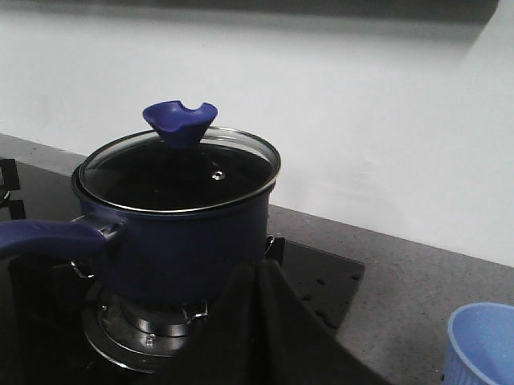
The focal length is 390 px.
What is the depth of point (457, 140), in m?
0.49
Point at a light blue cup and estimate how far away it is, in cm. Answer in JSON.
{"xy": [482, 346], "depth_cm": 26.1}
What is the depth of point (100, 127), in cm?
73.5
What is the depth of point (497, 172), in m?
0.48
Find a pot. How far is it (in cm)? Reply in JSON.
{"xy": [185, 241], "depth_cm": 27.9}
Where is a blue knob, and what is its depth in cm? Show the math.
Position in the image: (181, 122)
Edges: (149, 124), (210, 124)
Apparent size = 210 - 149 = 61 px
True size ~ 5.0 cm
Depth = focal length * true size / apparent size = 390 * 5.0 / 61 = 32.0 cm
